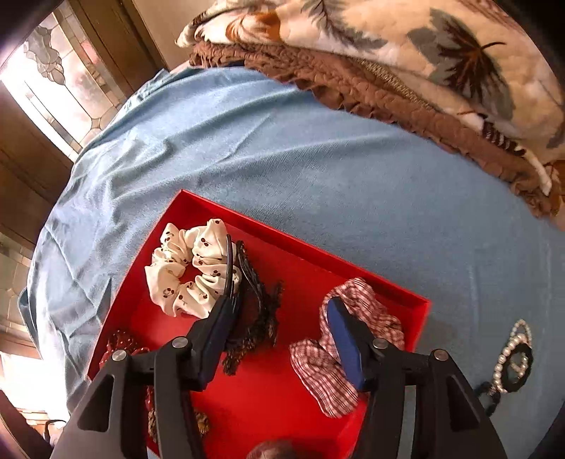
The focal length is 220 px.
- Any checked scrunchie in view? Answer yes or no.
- yes
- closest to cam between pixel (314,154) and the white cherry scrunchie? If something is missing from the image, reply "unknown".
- the white cherry scrunchie
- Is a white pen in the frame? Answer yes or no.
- no
